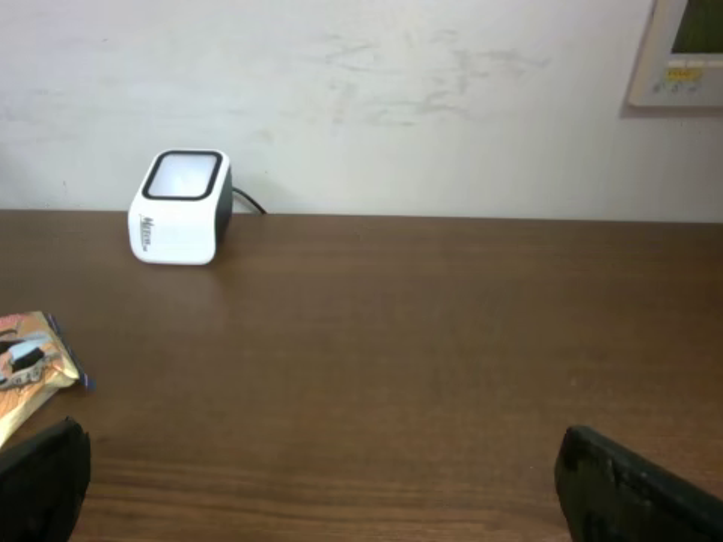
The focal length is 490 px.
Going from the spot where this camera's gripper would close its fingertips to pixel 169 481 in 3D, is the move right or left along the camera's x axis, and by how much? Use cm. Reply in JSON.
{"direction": "left", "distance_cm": 10.4}

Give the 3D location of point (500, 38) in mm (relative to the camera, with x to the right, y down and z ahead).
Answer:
(153, -257, 550)

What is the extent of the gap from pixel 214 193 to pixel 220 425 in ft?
0.86

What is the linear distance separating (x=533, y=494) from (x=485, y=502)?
0.03 m

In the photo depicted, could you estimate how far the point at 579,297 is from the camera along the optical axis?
1.576 ft

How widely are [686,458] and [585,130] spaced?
411 mm

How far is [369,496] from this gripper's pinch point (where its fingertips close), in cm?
20.6

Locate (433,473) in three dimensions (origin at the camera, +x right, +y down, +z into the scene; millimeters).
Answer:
(42, 120, 294)

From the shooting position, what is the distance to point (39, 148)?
57.6cm

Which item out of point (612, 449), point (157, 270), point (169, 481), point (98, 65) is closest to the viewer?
point (612, 449)

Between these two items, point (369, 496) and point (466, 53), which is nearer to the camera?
point (369, 496)

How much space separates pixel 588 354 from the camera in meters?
0.40

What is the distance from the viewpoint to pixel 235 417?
32.1 centimetres

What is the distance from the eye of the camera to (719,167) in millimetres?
641

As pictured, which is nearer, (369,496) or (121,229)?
(369,496)

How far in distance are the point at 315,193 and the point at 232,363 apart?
1.018 feet

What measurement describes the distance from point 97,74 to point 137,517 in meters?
0.50

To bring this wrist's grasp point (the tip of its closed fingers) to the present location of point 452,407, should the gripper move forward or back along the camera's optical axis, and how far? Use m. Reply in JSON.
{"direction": "forward", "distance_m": 0.249}

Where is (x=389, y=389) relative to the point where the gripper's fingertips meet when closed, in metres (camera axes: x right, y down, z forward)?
(0.028, 0.051, 0.261)

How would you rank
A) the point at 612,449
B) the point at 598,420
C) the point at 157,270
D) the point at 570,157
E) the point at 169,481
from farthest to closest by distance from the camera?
the point at 570,157, the point at 157,270, the point at 598,420, the point at 169,481, the point at 612,449

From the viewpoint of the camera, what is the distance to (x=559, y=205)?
65.3 cm

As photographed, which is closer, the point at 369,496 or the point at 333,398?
the point at 369,496

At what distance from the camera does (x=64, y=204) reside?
2.010 ft

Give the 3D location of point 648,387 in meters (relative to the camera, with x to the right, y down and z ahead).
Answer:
(0.209, 0.085, 0.374)

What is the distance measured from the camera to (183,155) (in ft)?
1.75

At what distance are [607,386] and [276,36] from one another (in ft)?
1.54

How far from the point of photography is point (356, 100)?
57.3cm
